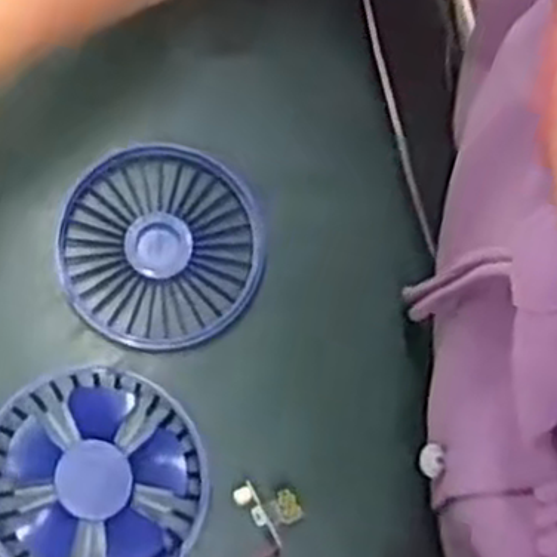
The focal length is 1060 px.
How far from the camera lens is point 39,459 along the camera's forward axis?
0.426m

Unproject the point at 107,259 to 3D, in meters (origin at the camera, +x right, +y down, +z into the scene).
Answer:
(-0.074, -0.008, 0.452)

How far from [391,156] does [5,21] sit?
187 millimetres

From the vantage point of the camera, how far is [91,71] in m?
0.485

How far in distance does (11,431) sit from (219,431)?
8.8 centimetres

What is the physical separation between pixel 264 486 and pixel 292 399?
39 mm

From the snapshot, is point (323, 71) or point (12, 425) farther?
point (323, 71)

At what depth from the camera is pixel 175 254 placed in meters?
0.456

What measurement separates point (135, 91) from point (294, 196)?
0.090 metres

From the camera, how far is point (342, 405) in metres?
0.458

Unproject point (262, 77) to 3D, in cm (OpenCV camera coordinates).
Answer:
(-0.7, -9.1, 48.0)

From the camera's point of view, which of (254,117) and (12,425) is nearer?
(12,425)

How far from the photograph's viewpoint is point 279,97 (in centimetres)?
47.7

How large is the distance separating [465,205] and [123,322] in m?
0.162

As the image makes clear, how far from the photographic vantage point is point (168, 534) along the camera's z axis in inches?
17.14

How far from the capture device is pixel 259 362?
0.454m

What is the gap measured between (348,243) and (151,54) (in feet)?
0.419

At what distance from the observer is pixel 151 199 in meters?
0.461

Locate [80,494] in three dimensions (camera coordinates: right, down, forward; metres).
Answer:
(-0.080, 0.087, 0.421)

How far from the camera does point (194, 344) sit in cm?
45.0
